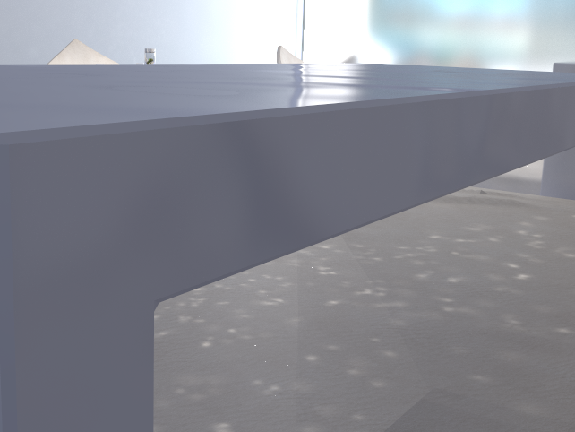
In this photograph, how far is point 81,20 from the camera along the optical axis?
31.2ft

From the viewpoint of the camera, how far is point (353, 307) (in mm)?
1136

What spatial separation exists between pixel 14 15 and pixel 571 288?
8.52m

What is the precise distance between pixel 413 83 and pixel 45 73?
27 cm

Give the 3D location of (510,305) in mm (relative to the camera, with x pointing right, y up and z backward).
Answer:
(332, -133, -1191)

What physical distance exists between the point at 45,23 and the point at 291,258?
8.50 m

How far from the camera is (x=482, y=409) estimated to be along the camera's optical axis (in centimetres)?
85

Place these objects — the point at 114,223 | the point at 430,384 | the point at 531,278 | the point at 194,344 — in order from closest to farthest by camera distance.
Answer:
1. the point at 114,223
2. the point at 430,384
3. the point at 194,344
4. the point at 531,278

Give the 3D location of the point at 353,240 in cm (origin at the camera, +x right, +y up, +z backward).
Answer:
(13, -5, -156)

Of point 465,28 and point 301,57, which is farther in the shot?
point 301,57

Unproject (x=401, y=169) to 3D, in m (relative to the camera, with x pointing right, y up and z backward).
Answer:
(0.06, 0.03, -0.44)

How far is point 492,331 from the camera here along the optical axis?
3.53ft

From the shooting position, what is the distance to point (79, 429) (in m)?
0.26

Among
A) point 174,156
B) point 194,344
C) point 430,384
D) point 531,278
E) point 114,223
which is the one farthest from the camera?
point 531,278

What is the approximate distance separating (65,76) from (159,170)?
29 centimetres

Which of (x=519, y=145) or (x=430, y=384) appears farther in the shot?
(x=430, y=384)

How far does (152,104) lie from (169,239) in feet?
0.25

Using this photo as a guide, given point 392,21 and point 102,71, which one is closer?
point 102,71

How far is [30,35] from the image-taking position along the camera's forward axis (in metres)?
8.92

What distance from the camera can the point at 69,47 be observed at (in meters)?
5.50

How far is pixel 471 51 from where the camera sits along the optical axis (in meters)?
2.34

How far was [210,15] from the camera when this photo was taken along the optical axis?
38.0 ft
